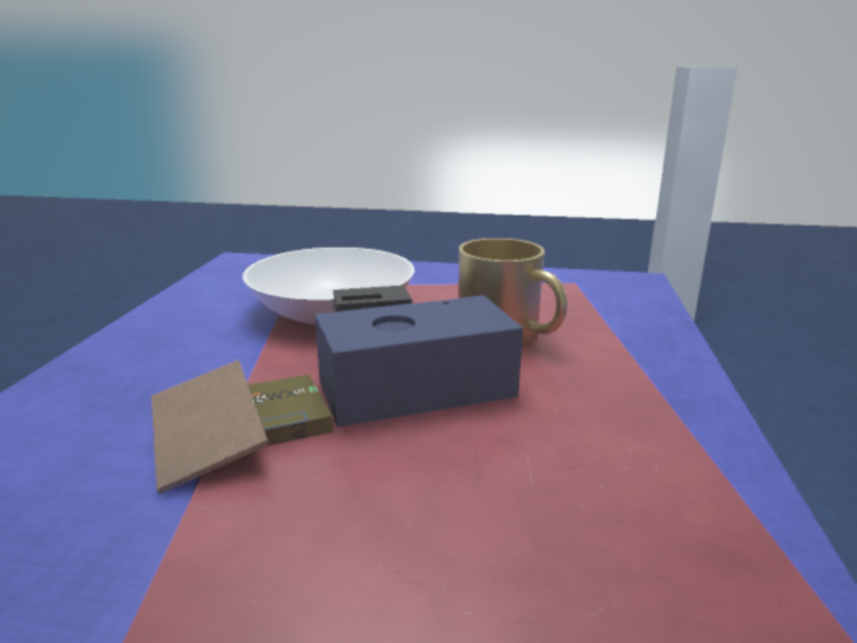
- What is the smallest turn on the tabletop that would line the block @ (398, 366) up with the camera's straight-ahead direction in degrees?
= 71
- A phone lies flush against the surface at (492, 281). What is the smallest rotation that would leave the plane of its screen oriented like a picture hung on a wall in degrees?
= 0
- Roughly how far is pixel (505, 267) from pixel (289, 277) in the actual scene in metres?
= 0.271
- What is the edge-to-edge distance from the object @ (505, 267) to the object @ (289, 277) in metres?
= 0.053
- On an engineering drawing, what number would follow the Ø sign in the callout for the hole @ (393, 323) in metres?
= 0.034
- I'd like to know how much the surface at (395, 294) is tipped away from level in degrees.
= 1
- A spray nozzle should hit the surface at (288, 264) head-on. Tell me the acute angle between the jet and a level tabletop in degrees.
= 31
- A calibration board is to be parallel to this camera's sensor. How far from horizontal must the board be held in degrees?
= 68
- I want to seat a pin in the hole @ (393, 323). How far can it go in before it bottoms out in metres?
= 0.006
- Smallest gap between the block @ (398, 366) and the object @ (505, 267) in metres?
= 0.020
